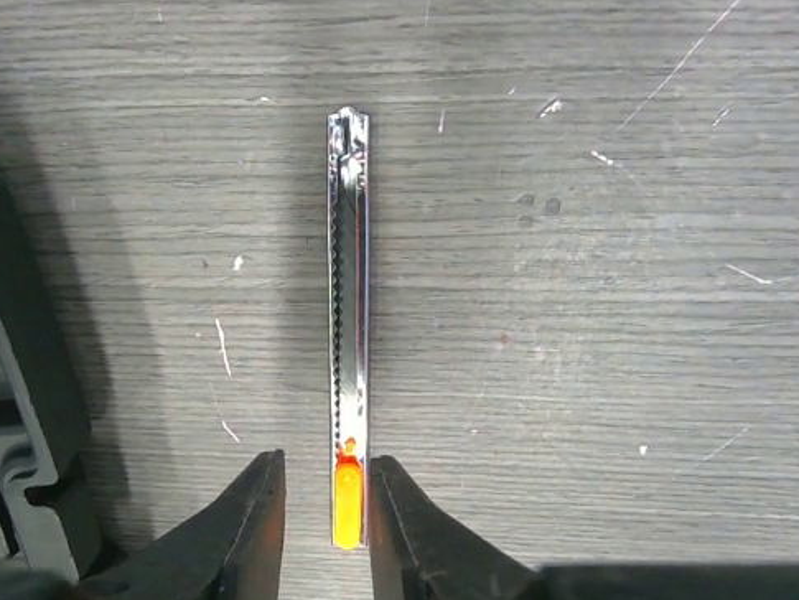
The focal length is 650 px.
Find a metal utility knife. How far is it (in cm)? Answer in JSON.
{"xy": [348, 126], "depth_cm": 15.5}
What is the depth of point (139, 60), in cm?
15.7
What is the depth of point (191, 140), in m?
0.163
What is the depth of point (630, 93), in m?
0.149
